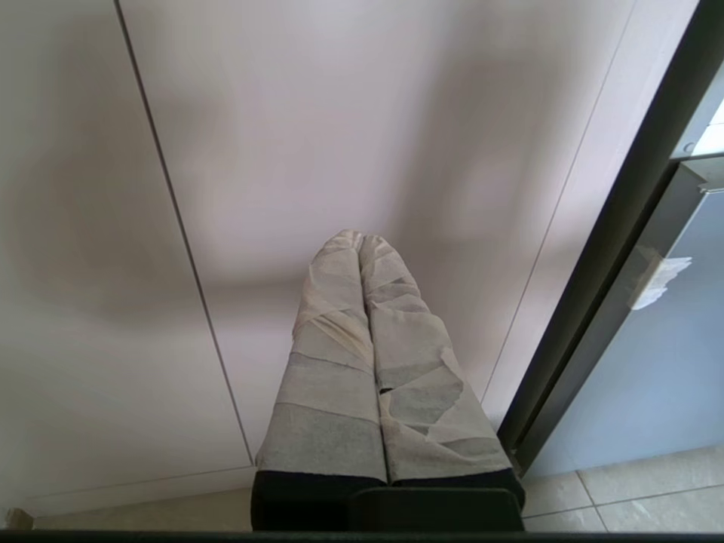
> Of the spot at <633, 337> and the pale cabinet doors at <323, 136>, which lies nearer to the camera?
Should be the pale cabinet doors at <323, 136>.
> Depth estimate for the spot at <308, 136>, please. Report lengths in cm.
Estimated at 50.9 cm.
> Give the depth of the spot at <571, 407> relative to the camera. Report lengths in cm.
It's 92.7 cm away.
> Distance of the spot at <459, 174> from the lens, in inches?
Roughly 23.3 in from the viewpoint.
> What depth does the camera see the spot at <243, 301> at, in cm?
Close to 66.2 cm.
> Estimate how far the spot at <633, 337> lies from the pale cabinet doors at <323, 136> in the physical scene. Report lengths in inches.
They're about 22.2 in apart.
